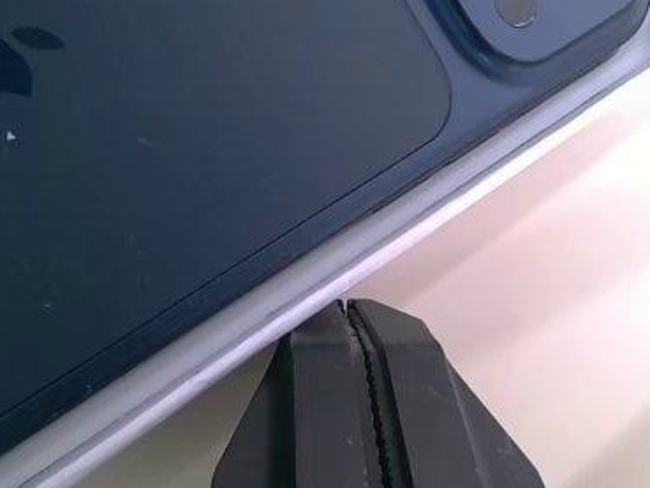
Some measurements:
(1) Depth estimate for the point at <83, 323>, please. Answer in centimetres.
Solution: 7.5
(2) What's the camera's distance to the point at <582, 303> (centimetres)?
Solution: 12.9
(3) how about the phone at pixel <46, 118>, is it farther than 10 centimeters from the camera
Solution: No
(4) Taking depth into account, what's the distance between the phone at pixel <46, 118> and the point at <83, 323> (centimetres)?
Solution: 2.5
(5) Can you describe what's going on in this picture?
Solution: A dark blue phone with a lighter rim lies diagonally across the upper left, showing part of a logo and a raised camera area. A black gripper points up from the bottom, its tips right by the phone's edge. The surface beneath is pale and brightly lit, with a pinkish tint on the right.
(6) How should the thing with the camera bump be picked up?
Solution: Gently, by its edges, avoiding the camera lens.
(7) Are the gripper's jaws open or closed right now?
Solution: The gripper's jaws are closed, with the two tips pressed together.
